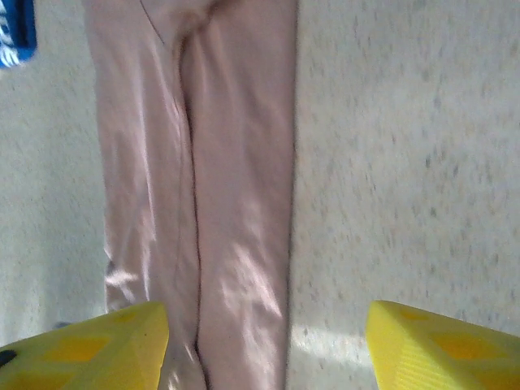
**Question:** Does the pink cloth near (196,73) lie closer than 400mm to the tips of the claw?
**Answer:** yes

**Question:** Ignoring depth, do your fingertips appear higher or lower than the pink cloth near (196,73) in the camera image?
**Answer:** lower

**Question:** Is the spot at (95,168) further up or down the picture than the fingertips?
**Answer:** up

